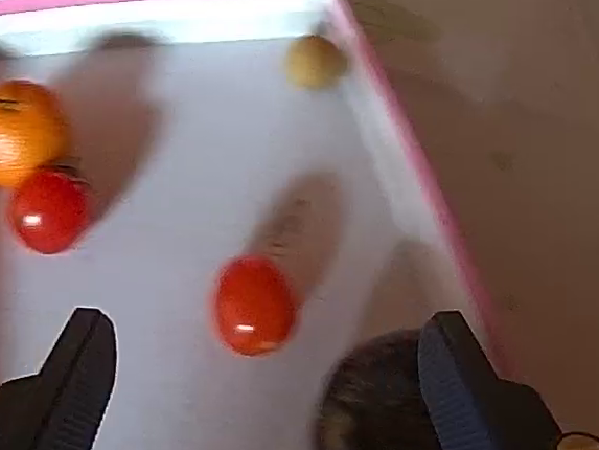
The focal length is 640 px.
Suppose the frame gets spun around a half turn. Would the tomato at (255, 311) then be to the left or right of the orange at (10, 127)?
Left
If you tore the picture into two strips with a vertical tear separating the tomato at (255, 311) from the orange at (10, 127), which strip would the orange at (10, 127) be on, the right or left strip?
Left
If the robot must leave behind whichever item appears nearer the top of the photo, which of the orange at (10, 127) or the tomato at (255, 311) does it take?
The tomato
Subtracting the camera distance of the tomato at (255, 311) from that of the small yellow fruit at (313, 57), is the result negative or positive?
Positive
If the image is covered over from the top downward, is the small yellow fruit at (313, 57) hidden before the tomato at (255, 311)?
Yes
